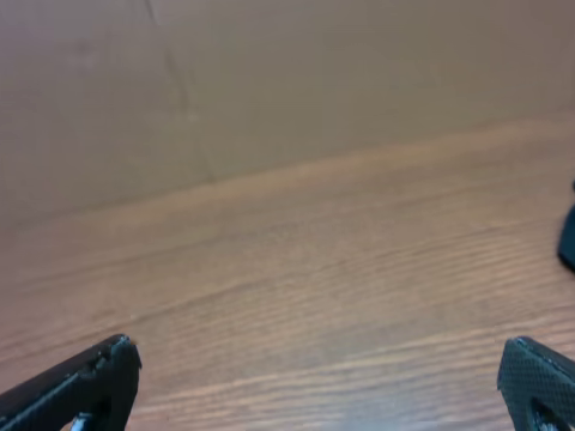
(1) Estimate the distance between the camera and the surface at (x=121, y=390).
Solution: 91 mm
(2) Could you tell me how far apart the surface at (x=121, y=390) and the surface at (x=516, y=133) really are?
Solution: 655 mm
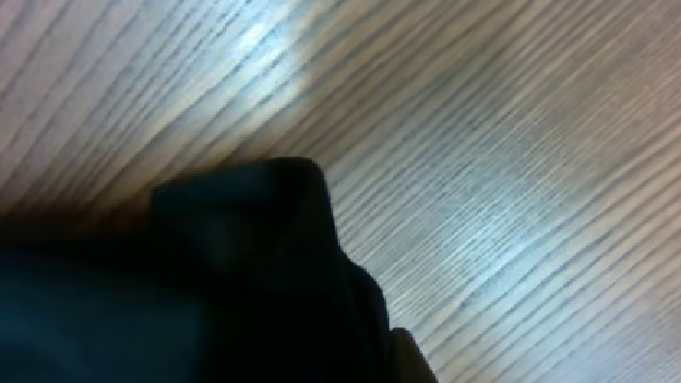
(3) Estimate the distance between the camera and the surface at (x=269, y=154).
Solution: 214 mm
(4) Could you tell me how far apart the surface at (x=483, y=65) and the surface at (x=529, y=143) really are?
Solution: 44 mm
